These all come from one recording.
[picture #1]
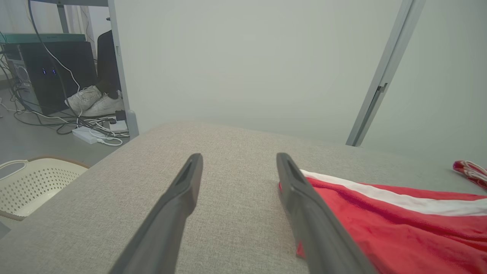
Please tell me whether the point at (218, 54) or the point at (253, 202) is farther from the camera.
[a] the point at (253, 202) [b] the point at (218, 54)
[b]
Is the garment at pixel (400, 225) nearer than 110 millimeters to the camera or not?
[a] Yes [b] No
[b]
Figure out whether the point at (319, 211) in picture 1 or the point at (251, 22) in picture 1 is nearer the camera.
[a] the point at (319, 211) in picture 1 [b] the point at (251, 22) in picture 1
[a]
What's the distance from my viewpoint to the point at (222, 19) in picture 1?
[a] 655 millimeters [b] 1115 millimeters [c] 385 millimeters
[a]
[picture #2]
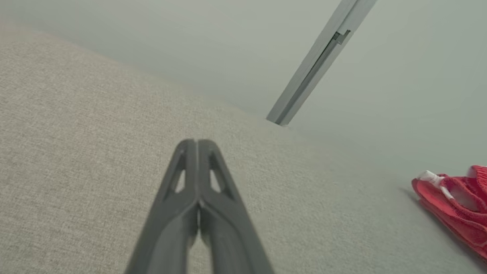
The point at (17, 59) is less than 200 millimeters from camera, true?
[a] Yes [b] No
[b]
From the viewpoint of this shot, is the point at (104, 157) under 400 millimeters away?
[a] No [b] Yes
[b]
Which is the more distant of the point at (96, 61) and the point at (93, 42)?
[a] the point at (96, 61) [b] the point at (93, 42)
[b]
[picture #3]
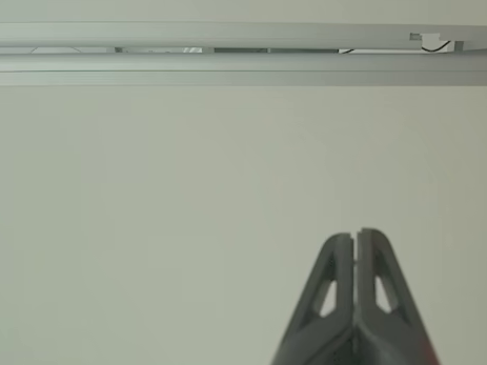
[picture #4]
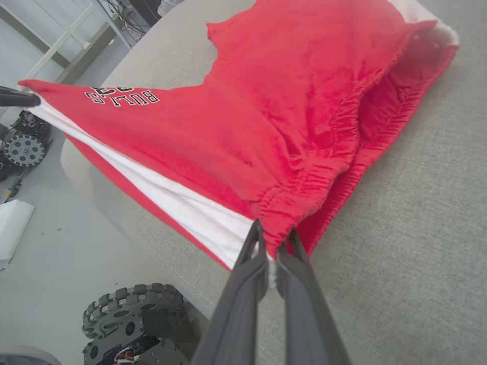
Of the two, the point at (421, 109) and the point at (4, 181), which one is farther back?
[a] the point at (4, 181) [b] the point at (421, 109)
[a]
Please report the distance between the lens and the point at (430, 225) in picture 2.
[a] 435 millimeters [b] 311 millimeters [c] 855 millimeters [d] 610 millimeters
[a]
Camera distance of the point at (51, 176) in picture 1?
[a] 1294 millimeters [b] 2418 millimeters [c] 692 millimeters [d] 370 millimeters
[c]
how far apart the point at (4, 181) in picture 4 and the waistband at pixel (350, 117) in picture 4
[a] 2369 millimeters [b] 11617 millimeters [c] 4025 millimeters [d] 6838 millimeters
[a]
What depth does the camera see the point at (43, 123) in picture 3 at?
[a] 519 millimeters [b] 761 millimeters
[b]
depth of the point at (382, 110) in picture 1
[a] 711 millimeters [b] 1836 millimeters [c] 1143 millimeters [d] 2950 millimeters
[a]
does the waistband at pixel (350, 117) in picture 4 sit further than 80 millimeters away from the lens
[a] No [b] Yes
[b]
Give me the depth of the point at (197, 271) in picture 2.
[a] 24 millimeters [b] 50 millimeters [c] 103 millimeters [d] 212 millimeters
[d]
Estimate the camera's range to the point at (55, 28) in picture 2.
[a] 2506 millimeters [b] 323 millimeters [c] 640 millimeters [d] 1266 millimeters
[c]
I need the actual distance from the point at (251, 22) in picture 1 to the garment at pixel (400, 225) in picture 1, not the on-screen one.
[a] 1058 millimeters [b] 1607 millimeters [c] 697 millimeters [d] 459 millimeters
[c]
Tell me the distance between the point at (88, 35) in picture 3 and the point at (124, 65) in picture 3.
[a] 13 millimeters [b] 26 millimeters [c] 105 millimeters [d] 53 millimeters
[d]
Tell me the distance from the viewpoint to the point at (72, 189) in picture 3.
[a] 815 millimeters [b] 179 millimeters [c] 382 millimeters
[a]
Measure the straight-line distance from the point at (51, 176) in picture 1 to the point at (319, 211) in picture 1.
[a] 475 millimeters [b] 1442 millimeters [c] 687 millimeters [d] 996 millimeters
[d]
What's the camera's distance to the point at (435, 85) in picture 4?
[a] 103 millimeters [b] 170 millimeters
[b]
